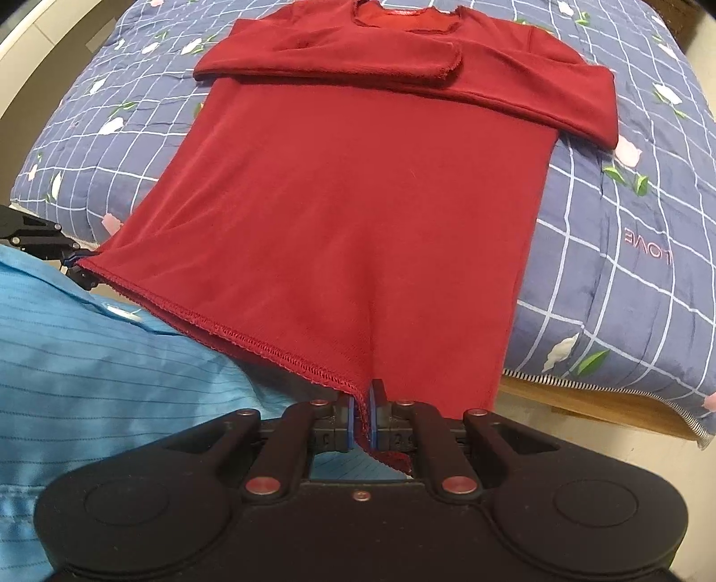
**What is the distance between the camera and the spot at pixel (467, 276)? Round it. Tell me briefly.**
Estimated at 22 cm.

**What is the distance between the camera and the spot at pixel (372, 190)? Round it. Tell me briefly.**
Estimated at 26 cm.

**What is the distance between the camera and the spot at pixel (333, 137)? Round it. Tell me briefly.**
Estimated at 28 cm.

